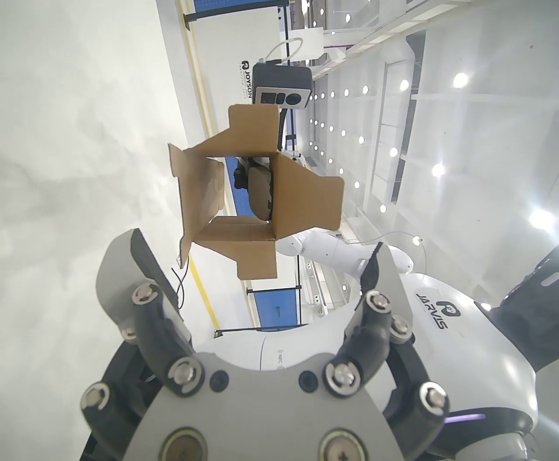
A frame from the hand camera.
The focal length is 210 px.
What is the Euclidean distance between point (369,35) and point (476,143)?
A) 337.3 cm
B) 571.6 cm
A)
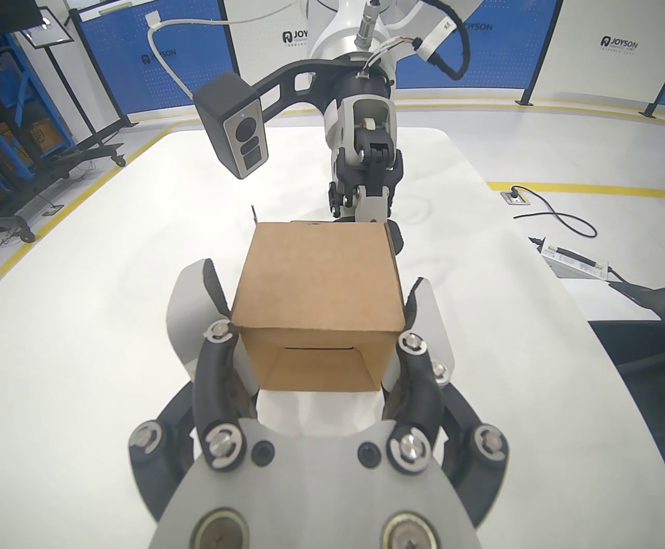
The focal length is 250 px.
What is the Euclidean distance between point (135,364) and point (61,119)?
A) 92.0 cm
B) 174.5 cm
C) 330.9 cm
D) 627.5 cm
C)
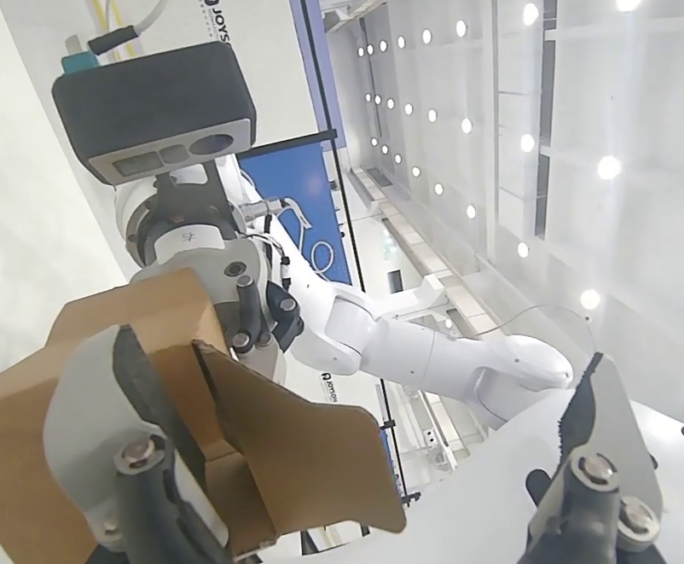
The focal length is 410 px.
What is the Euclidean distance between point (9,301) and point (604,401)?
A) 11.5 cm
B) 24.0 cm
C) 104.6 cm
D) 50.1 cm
D)
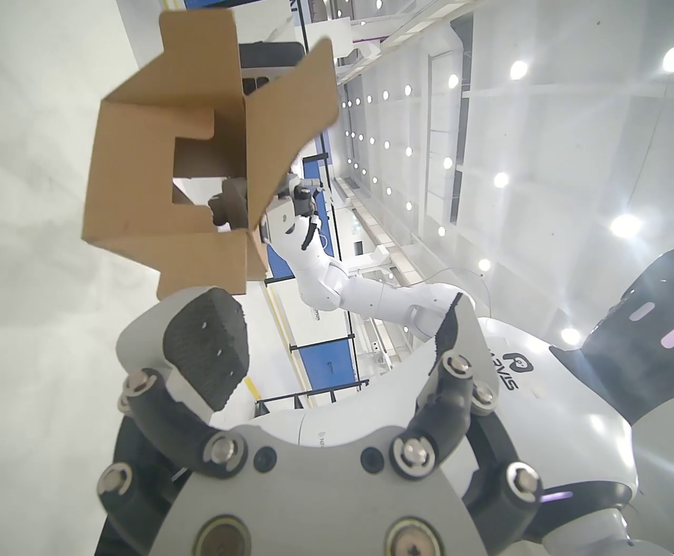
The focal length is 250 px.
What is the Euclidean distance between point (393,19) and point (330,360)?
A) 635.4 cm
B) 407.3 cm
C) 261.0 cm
A)
